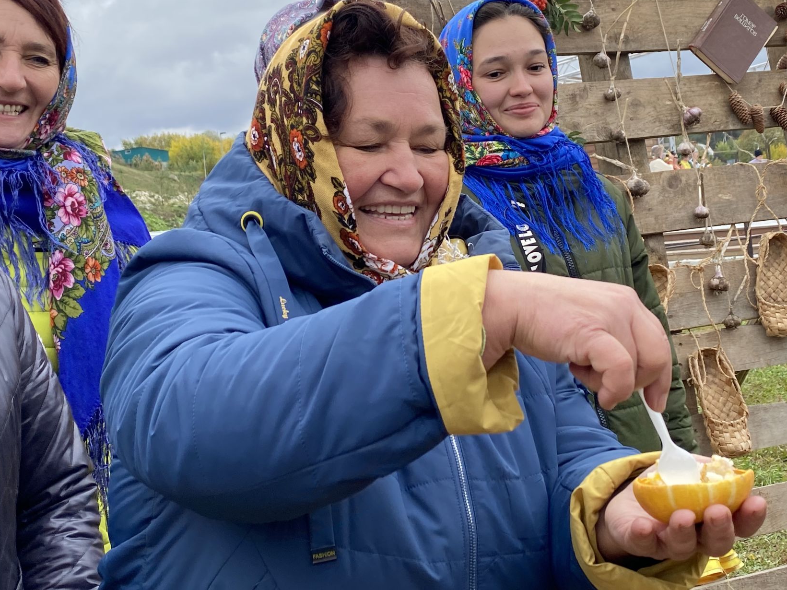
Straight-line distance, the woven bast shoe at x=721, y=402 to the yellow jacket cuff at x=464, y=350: 1.48 m.
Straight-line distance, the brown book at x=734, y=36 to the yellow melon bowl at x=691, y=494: 1.65 m.
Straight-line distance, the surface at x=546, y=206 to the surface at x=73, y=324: 0.74 m.
